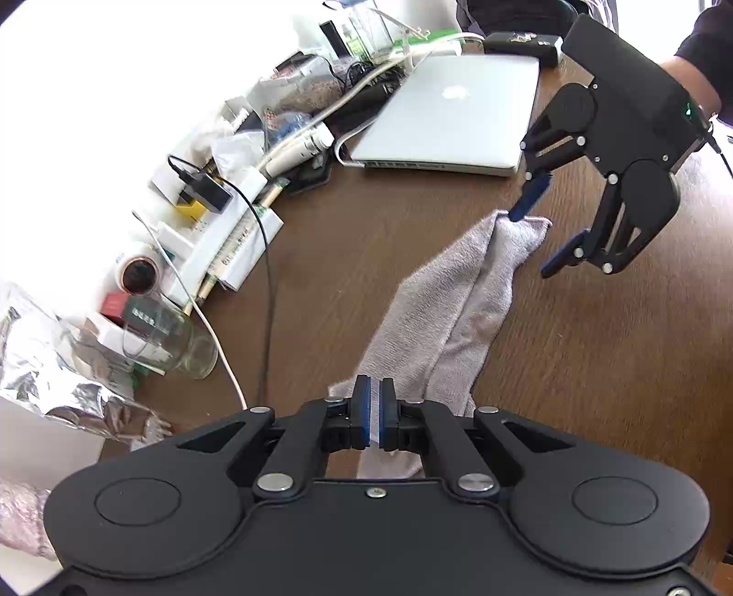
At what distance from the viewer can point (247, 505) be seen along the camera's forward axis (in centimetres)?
5.3

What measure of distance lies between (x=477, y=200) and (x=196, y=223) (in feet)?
1.281

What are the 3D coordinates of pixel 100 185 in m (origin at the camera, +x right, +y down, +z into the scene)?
(-0.420, -0.176, 0.381)

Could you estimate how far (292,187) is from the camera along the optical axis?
1.605 ft

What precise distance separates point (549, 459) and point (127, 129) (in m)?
0.616

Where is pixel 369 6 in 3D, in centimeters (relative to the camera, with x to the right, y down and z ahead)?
(-0.7, -63.1, 53.7)

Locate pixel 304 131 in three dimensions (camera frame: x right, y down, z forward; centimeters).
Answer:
(-10.7, -26.5, 48.9)

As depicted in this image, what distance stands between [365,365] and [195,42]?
0.604 m

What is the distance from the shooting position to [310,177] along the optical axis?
1.545ft

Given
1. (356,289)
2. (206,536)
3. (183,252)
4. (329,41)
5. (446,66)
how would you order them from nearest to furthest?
(206,536) < (356,289) < (183,252) < (446,66) < (329,41)

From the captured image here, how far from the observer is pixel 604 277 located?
253 mm

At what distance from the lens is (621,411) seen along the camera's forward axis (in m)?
0.200

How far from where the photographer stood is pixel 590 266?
0.866 feet

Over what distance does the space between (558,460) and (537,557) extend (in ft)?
0.092

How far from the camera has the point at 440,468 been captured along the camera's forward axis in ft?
0.221

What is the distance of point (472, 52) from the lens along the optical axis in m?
0.540

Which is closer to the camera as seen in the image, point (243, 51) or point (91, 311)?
point (91, 311)

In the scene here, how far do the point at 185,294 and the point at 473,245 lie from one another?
0.367 metres

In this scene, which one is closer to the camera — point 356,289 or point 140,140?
point 356,289

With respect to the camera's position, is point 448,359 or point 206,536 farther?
point 448,359

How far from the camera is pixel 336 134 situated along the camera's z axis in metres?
0.529

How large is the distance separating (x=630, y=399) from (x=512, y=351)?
4.31 inches

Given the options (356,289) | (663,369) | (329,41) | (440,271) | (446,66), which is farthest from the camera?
(329,41)
